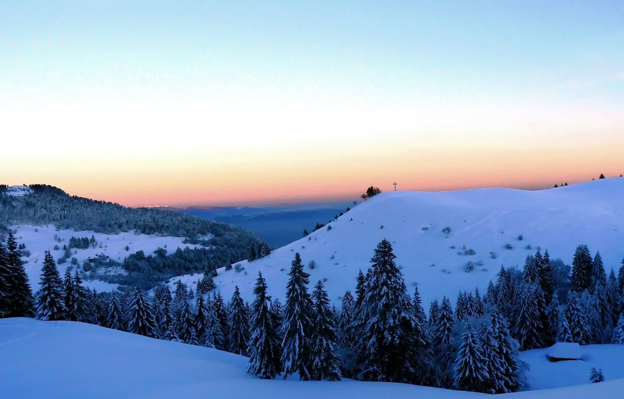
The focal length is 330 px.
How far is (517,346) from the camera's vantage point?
86.5 feet

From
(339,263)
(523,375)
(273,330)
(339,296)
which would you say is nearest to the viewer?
(273,330)

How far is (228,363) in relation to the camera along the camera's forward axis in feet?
84.3

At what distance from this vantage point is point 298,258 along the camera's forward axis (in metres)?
21.3

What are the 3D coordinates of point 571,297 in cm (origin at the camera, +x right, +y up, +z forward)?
(2955, -1114, 3800)

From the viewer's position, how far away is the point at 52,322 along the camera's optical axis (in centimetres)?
3164

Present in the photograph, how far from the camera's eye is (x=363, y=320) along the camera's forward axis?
67.6 feet

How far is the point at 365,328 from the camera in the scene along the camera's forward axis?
20297 mm

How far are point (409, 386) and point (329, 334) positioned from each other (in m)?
6.47

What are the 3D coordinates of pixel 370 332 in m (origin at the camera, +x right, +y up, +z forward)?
(3.50, -7.93, 19.91)

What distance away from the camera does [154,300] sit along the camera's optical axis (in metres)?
56.7

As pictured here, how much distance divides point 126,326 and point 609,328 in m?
62.5

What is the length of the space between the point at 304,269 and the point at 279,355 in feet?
168

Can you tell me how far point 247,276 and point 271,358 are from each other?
55.7m

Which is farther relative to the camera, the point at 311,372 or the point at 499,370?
the point at 499,370

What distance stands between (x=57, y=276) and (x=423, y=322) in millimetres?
38375

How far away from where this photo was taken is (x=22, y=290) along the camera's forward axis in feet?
124

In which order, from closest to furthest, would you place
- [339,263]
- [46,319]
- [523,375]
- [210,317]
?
[523,375], [46,319], [210,317], [339,263]

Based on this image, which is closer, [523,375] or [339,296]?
[523,375]

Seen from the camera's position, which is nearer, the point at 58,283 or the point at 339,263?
the point at 58,283

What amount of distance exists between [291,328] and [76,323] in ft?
79.3

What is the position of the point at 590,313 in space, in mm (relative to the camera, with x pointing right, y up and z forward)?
(33475, -13679, 40125)

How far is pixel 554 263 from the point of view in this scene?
5369 centimetres
